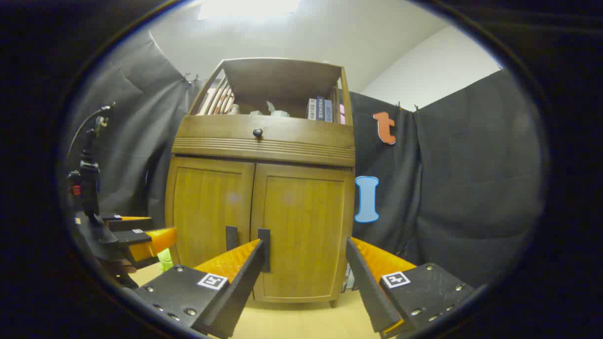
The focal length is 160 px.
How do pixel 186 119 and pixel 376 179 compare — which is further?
pixel 376 179

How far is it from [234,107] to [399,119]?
4.103 feet

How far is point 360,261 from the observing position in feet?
0.329

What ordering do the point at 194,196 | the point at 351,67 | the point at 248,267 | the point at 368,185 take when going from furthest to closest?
the point at 351,67, the point at 368,185, the point at 194,196, the point at 248,267

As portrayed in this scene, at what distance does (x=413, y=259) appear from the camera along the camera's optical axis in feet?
2.298

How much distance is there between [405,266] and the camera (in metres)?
0.078

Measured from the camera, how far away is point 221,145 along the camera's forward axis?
40.0 centimetres

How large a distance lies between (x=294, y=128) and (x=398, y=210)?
3.183ft

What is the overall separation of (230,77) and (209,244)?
911 mm

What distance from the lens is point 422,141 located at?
925 millimetres

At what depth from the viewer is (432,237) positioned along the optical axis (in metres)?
0.639

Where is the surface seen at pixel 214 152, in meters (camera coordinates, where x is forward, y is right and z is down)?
(0.390, -0.240, -0.054)

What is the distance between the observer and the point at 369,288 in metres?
0.066

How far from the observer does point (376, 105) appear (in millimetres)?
1130

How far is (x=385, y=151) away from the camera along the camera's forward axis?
106.3 centimetres

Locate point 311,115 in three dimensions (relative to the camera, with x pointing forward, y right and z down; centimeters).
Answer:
(71.9, 4.9, -29.3)

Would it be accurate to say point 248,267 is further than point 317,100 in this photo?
No

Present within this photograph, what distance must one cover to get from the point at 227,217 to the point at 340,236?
317mm

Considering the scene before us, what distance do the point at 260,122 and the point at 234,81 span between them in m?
0.582

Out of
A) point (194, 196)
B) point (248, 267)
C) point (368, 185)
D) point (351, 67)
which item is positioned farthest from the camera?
point (351, 67)

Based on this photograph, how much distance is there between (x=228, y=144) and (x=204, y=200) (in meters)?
0.187

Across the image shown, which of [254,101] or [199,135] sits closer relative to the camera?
[199,135]

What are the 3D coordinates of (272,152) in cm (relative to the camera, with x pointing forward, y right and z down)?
(42.0, -7.8, -5.3)
